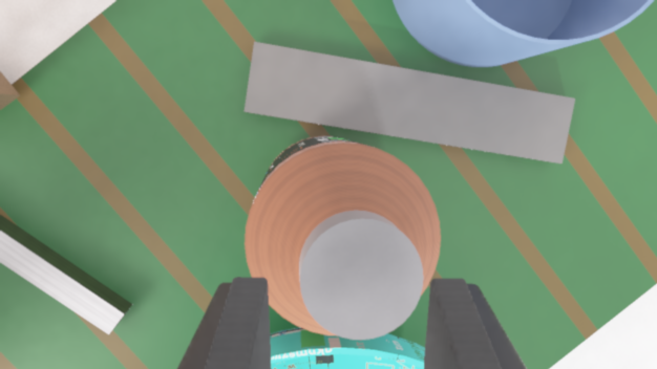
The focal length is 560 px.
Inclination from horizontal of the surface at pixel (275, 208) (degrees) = 58
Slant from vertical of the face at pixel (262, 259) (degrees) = 32
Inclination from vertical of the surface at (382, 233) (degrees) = 90
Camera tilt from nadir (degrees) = 7
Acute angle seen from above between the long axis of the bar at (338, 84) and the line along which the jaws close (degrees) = 9
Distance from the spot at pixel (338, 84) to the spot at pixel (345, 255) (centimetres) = 14.6
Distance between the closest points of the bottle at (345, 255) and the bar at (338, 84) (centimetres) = 0.5
